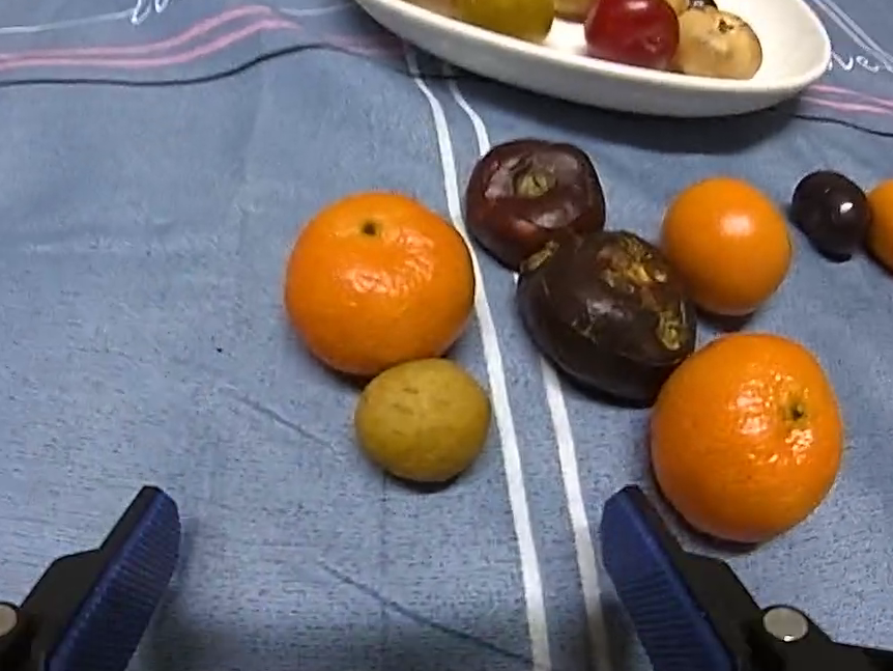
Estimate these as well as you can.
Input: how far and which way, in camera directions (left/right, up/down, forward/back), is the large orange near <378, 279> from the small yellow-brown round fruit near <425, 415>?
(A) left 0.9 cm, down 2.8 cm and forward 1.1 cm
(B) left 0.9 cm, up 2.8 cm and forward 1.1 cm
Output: B
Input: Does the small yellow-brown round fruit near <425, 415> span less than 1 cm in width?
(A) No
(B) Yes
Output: A
